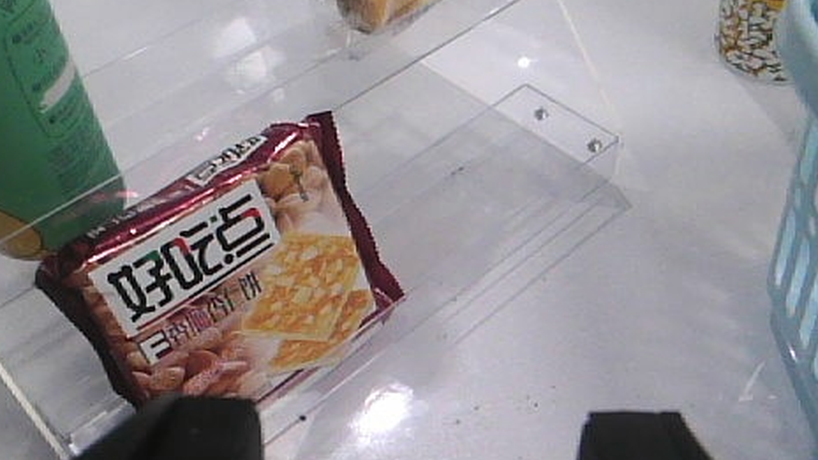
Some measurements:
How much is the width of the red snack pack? about 5.4 inches
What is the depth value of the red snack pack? about 15.2 inches
